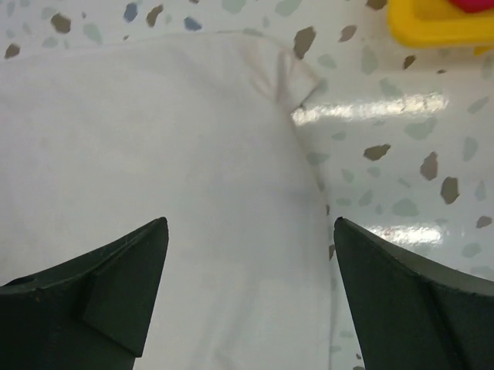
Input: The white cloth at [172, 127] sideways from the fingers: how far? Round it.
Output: 7cm to the left.
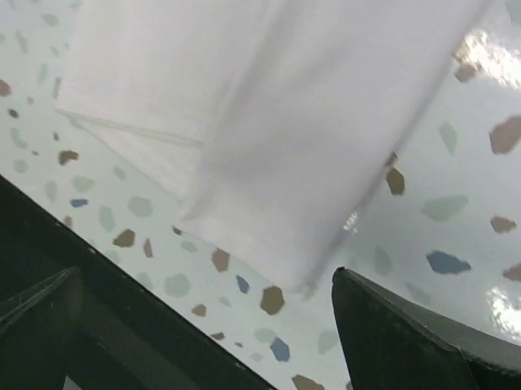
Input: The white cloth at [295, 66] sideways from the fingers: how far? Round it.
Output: 5cm to the right.
